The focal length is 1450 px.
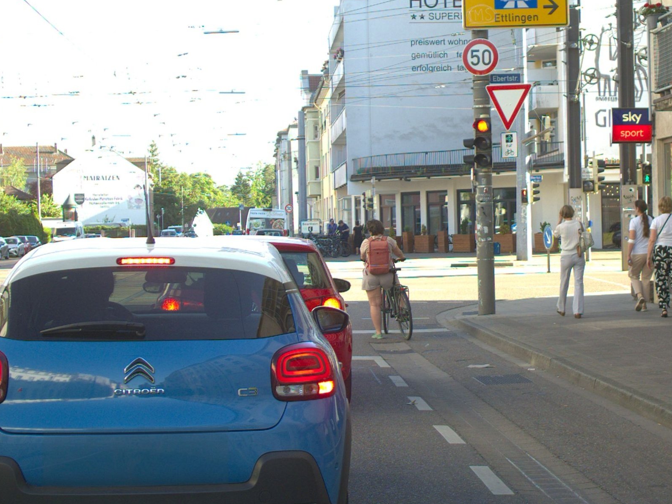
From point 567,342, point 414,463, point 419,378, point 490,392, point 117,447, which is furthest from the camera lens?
point 567,342

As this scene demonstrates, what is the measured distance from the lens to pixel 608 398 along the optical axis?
1264 centimetres

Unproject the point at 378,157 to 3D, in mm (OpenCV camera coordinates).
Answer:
(2177, -4784, 74084)

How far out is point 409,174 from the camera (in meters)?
69.2

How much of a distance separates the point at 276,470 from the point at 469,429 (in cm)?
570

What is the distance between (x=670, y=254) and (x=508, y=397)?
732 centimetres

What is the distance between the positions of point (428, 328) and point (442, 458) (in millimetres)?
11851

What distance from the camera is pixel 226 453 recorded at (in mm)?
5648

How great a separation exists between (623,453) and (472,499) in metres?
1.73

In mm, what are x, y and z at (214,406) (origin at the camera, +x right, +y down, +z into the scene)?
(-470, 590, 5608)

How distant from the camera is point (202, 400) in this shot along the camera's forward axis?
18.4 feet

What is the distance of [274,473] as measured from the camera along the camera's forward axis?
5.57 m

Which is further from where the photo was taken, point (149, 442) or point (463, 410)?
point (463, 410)

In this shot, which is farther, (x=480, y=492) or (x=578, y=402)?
(x=578, y=402)

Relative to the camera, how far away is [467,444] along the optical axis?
33.8ft

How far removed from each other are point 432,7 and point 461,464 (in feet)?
217

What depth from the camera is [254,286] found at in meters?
5.92

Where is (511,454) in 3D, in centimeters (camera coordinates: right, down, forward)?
(121, 138, 997)

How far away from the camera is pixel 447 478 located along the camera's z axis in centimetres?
897

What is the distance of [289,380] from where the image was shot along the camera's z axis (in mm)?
5665

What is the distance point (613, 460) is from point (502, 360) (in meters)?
7.08

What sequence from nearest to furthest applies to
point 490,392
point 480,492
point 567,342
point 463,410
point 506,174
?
1. point 480,492
2. point 463,410
3. point 490,392
4. point 567,342
5. point 506,174

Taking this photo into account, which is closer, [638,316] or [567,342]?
[567,342]
